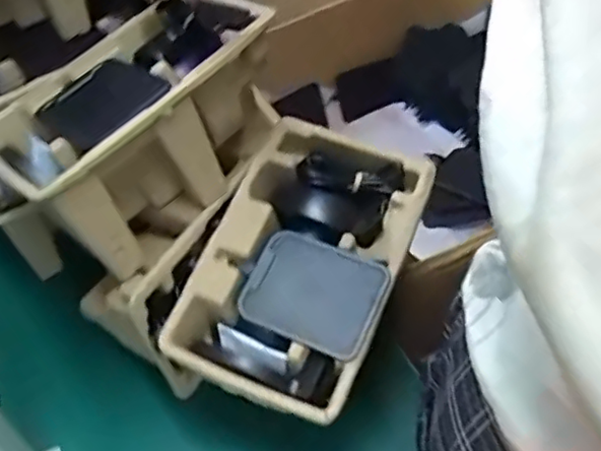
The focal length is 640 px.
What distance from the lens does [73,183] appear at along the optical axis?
1.394ft

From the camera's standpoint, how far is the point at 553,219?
21.3 centimetres

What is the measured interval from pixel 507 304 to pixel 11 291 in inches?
22.98

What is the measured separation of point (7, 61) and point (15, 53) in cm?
4.0

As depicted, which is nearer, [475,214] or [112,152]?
[112,152]

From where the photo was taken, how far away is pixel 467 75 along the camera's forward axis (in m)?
0.893

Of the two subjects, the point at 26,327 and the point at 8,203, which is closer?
the point at 8,203

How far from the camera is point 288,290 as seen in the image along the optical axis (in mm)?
486

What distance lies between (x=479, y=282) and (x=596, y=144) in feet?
0.571

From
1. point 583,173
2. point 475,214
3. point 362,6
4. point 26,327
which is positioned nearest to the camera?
point 583,173

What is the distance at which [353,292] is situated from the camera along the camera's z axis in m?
0.480

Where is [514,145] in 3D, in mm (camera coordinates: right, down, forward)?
(82, -31, 245)

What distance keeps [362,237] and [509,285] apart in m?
0.177

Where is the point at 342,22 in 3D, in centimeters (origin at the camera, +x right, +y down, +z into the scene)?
(6.3, -30.1, 95.4)

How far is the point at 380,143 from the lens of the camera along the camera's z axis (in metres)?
1.007

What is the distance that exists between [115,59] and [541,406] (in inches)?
16.02

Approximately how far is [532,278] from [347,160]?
1.086 ft

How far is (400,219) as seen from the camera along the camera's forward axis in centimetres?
51.0

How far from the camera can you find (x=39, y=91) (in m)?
0.522

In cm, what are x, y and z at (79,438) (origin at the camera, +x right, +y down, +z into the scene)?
(-21.2, 20.5, 60.9)

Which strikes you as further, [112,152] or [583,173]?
[112,152]

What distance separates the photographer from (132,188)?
534mm

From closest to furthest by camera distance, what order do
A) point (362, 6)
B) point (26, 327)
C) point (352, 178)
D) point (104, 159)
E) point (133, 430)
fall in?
point (104, 159), point (352, 178), point (133, 430), point (26, 327), point (362, 6)
